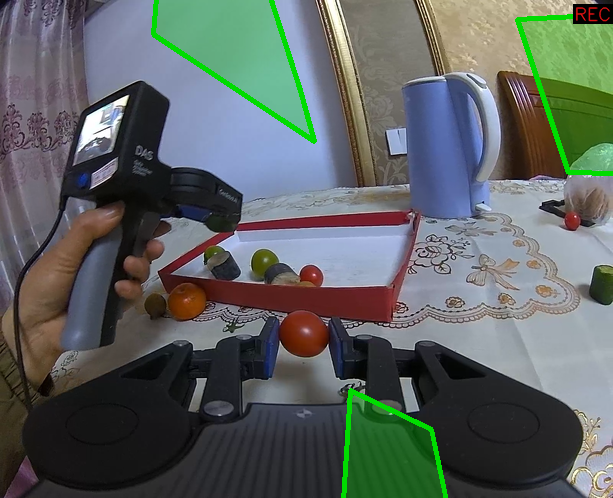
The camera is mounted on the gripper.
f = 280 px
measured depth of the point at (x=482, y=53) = 73.1 centimeters
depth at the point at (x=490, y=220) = 37.4 centimeters
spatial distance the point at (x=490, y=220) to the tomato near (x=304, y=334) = 39.1 centimeters
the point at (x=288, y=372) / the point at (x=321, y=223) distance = 27.2 centimeters
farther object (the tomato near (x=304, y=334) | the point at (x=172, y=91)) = The point at (x=172, y=91)
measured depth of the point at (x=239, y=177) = 113.6 centimeters
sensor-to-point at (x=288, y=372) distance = 20.2 centimeters
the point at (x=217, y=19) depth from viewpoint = 86.7 centimeters
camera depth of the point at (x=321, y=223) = 43.4 centimeters
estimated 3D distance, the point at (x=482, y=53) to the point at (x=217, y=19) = 108.5 centimeters
